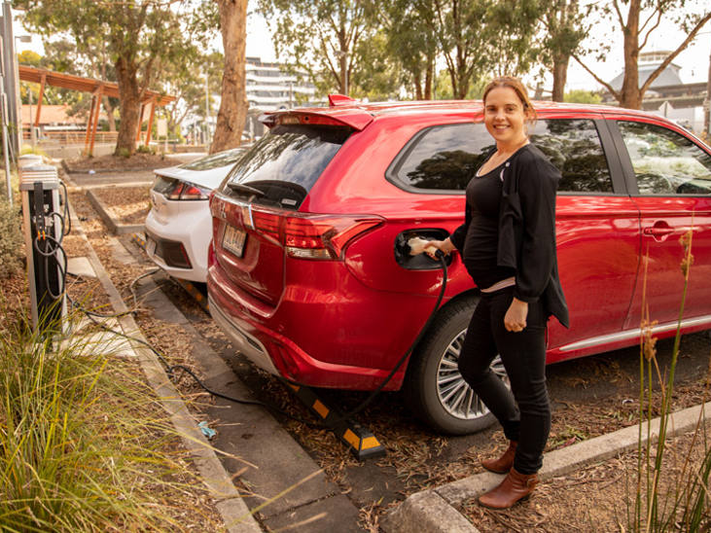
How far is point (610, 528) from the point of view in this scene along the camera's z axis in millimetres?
2827

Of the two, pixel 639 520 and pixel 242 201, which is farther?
pixel 242 201

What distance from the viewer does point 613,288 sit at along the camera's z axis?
420cm

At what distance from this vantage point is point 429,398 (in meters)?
3.77

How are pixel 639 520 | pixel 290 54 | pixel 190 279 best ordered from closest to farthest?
pixel 639 520 → pixel 190 279 → pixel 290 54

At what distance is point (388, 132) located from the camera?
369 centimetres

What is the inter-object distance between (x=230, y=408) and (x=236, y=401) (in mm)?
65

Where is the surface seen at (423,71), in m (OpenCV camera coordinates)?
(2.52, -7.22, 24.94)

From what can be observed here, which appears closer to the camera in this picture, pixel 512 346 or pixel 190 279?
pixel 512 346

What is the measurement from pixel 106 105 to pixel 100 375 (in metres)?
60.1

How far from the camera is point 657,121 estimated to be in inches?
185

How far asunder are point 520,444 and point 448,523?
1.62 feet

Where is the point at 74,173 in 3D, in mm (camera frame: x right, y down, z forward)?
(-9702, -3207, 23476)

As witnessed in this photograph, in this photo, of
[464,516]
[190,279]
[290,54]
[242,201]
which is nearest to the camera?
[464,516]

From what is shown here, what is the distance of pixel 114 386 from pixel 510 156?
2.18 meters

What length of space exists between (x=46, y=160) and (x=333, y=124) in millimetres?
21309

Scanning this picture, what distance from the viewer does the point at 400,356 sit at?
366 cm

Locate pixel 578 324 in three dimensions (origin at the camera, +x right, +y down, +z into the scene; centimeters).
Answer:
(138, 36, 415)

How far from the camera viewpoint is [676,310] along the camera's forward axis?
458 cm

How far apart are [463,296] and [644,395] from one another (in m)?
1.71

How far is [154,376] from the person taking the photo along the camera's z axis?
4.46 meters

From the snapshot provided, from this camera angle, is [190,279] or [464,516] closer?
[464,516]

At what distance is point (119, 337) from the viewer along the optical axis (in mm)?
3886
